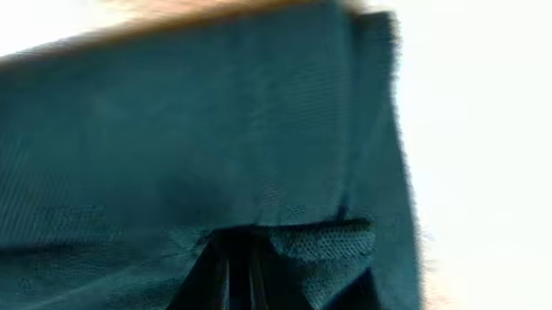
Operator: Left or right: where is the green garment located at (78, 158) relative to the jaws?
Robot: left
